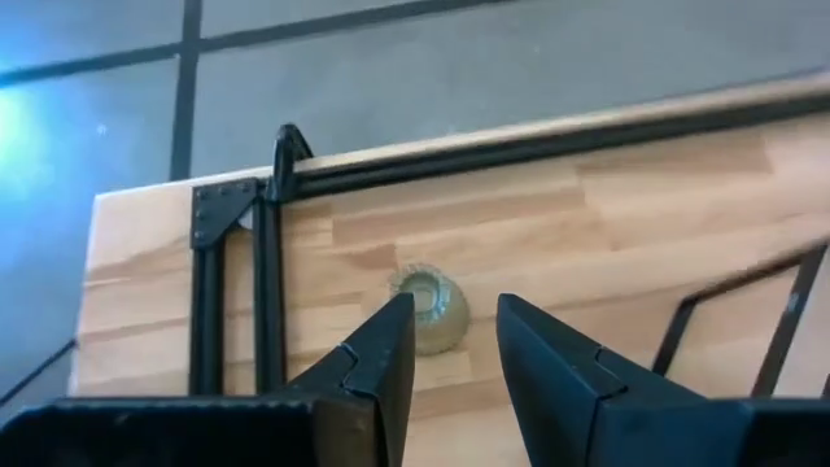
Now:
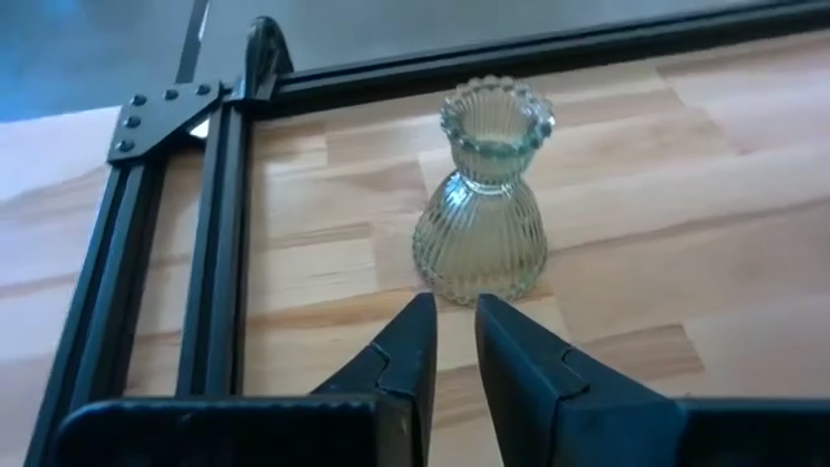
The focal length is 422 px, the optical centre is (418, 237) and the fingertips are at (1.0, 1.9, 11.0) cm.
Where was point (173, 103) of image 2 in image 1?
[227, 198]
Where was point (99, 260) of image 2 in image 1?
[197, 320]
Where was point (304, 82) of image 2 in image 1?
[317, 180]
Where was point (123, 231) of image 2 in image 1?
[209, 302]
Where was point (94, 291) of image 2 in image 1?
[199, 340]
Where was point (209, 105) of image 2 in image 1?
[251, 201]
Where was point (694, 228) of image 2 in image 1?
[573, 307]
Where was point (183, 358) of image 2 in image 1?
[257, 380]
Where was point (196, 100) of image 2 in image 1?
[242, 196]
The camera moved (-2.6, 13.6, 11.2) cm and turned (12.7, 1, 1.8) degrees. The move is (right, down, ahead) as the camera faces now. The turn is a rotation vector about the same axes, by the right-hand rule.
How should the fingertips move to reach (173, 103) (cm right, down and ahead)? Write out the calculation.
Match in image 1: (227, 198)
Lens distortion: small
Without the rotation = (227, 198) rotated by (-12.7, -1, -1.8) degrees = (217, 298)
Disparity in y = 298 - 103 = 195 px
Pixels from centre = 298 - 237 = 61 px
Depth = (focal length · move down - pixels from centre · move ahead) / disparity = (422 · 13.6 - 61 · 11.2) / 195 = (5739.2 - 683.2) / 195 = 5056 / 195 = 25.9 cm
Right of the camera ≈ -15.3 cm
Down from the camera ≈ -8.3 cm
Offset = (right, down, depth) - fingertips = (-15.3, -8.3, 25.9) - (1.0, 1.9, 11.0) = (-16.3, -10.2, 14.9) cm
Between the fingers? no
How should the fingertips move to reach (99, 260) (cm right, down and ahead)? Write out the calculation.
Match in image 1: (197, 320)
Lens distortion: small
Without the rotation = (197, 320) rotated by (-12.7, -1, -1.8) degrees = (175, 433)
Disparity in y = 433 - 260 = 173 px
Pixels from centre = 433 - 237 = 196 px
Depth = (focal length · move down - pixels from centre · move ahead) / disparity = (422 · 13.6 - 196 · 11.2) / 173 = (5739.2 - 2195.2) / 173 = 3544 / 173 = 20.5 cm
Right of the camera ≈ -15.8 cm
Down from the camera ≈ 1.1 cm
Offset = (right, down, depth) - fingertips = (-15.8, 1.1, 20.5) - (1.0, 1.9, 11.0) = (-16.8, -0.8, 9.5) cm
Between the fingers? no
